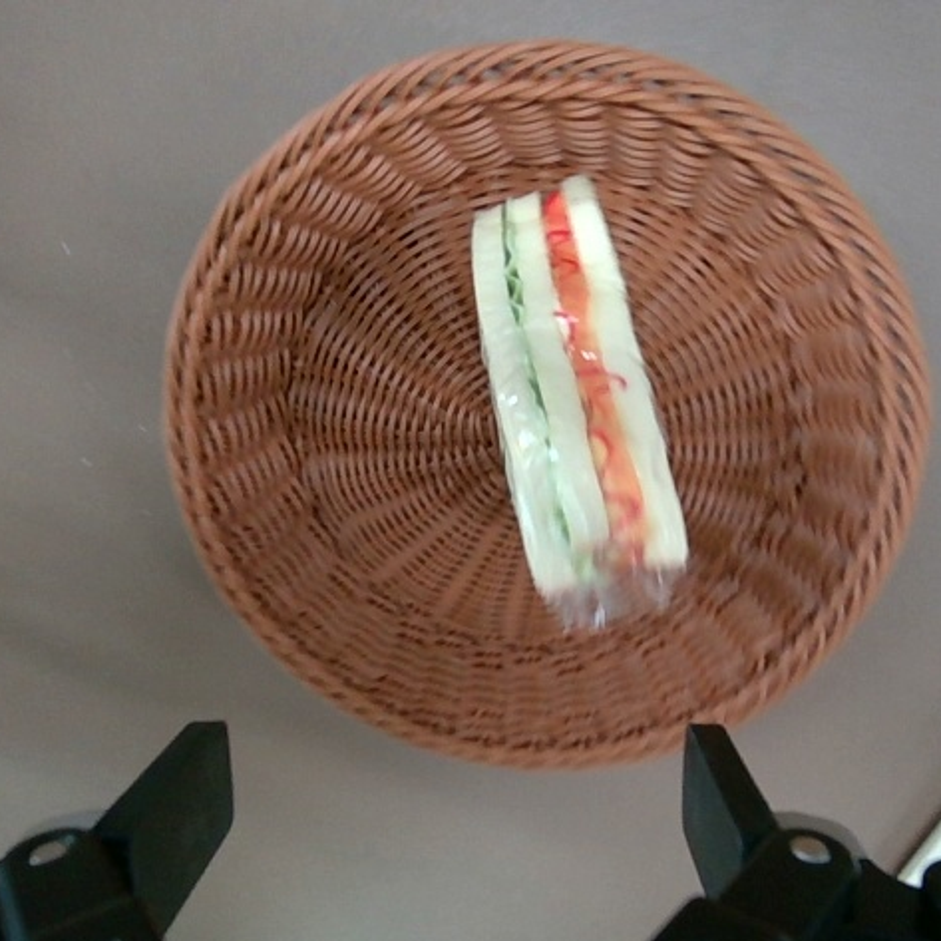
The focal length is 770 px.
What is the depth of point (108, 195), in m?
0.324
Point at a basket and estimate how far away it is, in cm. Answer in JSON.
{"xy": [279, 500], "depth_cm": 34.5}
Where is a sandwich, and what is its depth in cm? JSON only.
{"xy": [575, 408], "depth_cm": 24.0}
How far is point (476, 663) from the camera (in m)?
0.368
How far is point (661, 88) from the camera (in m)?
0.247
